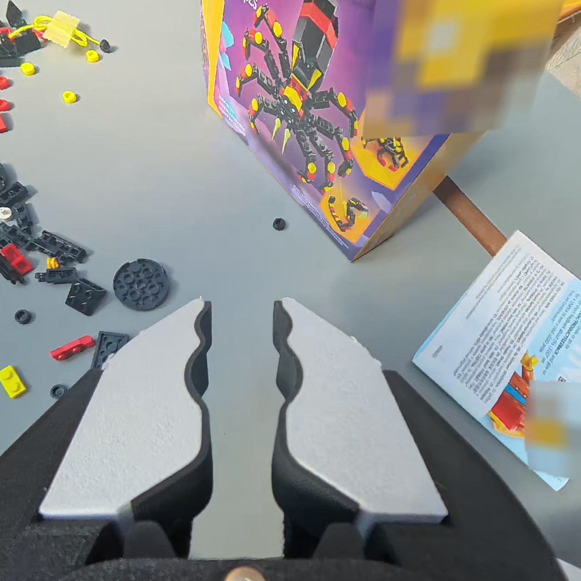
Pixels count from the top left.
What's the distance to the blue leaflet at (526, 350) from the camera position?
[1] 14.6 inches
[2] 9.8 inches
2
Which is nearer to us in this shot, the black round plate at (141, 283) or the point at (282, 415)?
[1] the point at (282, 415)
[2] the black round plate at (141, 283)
1
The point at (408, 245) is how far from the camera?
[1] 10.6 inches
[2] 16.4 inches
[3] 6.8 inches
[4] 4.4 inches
1
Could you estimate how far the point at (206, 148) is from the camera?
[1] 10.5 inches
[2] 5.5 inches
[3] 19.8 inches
1
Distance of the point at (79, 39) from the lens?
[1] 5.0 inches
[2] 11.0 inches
2
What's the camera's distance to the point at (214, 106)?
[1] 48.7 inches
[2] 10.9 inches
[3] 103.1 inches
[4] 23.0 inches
2
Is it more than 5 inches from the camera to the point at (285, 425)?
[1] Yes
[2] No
2
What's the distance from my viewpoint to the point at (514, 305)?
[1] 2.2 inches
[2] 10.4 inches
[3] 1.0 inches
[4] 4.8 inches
2
